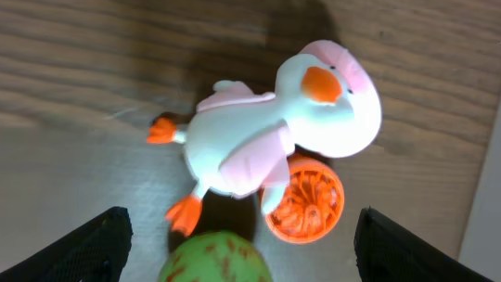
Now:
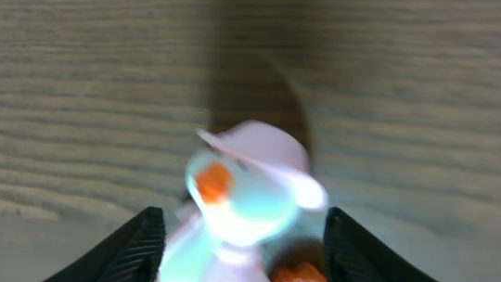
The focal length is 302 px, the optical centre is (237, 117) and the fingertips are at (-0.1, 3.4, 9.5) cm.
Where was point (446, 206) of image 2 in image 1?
[399, 132]
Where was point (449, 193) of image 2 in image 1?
[402, 122]
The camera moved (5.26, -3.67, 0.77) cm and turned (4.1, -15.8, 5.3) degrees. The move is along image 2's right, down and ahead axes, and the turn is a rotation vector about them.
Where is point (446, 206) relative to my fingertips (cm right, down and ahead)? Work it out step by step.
In image 1: (399, 132)
Lens distortion: small
Without the rotation = (399, 132) rotated by (-4.1, 15.8, -5.3) degrees = (532, 137)
Disparity in x = 532 - 446 = 86 px
Pixels from centre = 532 - 237 = 295 px
Depth = (focal length * move right - pixels from centre * move ahead) / disparity = (302 * 5.26 - 295 * 0.77) / 86 = (1588.52 - 227.15) / 86 = 1361.37 / 86 = 15.8 cm
Right of the camera ~ 11.1 cm
Down from the camera ~ 4.7 cm
Offset = (right, down, depth) - fingertips = (11.1, 4.7, 15.8) - (-0.1, 3.4, 9.5) = (11.2, 1.3, 6.3) cm
Between the fingers? no
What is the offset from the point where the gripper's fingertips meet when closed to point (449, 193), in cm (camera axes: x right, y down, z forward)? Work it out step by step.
In image 1: (402, 122)
Lens distortion: small
Without the rotation = (402, 122) rotated by (-4.1, 15.8, -5.3) degrees = (535, 124)
Disparity in x = 535 - 449 = 86 px
Pixels from centre = 535 - 237 = 298 px
Depth = (focal length * move right - pixels from centre * move ahead) / disparity = (302 * 5.26 - 298 * 0.77) / 86 = (1588.52 - 229.46) / 86 = 1359.06 / 86 = 15.8 cm
Right of the camera = (x - centre x) * depth / focal length = (449 - 237) * 15.8 / 302 = 11.1 cm
Down from the camera = (y - centre y) * depth / focal length = (193 - 117) * 15.8 / 302 = 4.0 cm
Offset = (right, down, depth) - fingertips = (11.1, 4.0, 15.8) - (-0.1, 3.4, 9.5) = (11.2, 0.6, 6.3) cm
Between the fingers? no
